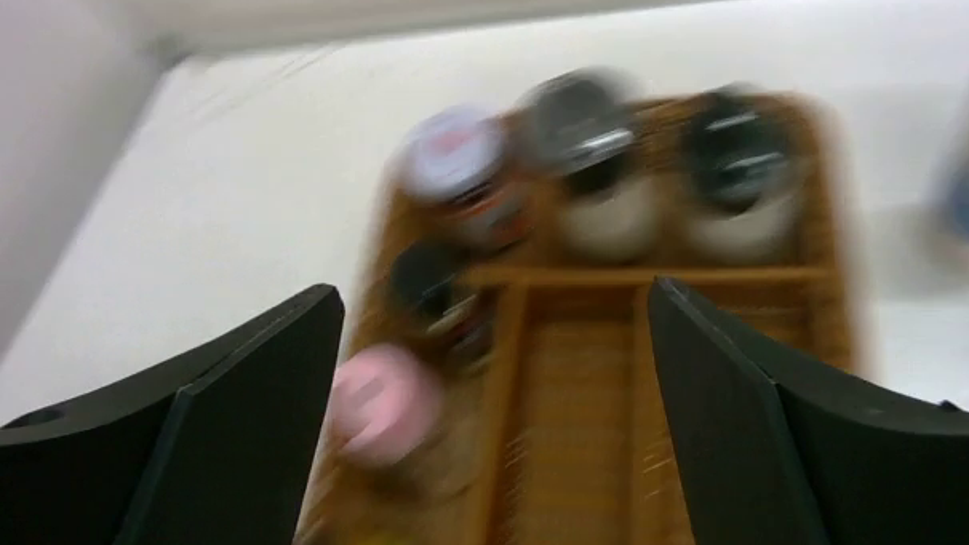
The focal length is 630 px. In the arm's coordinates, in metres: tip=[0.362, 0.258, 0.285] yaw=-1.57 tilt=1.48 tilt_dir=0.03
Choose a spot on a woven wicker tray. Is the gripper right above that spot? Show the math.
Woven wicker tray: pixel (573, 504)
Going straight down, the gripper lands at: (648, 493)
Gap right in the picture ≈ -0.043 m
Gap up in the picture ≈ -0.003 m
Picture right, in the arm's axes = (cos(yaw), sin(yaw)) = (cos(-1.57), sin(-1.57)) = (0.001, -1.000)
Picture up, in the arm's axes = (-sin(yaw), cos(yaw)) = (1.000, 0.001)
Move = gap right × picture right + gap up × picture up = -0.043 × (0.001, -1.000) + (-0.003) × (1.000, 0.001) = (-0.003, 0.043) m
New position = tip + move = (0.362, 0.258) + (-0.003, 0.043) = (0.359, 0.301) m
Length of the move = √((-0.003)² + 0.043²) = 0.043 m
Lined up (within 0.02 m)? 0.043 ≥ 0.02, so no
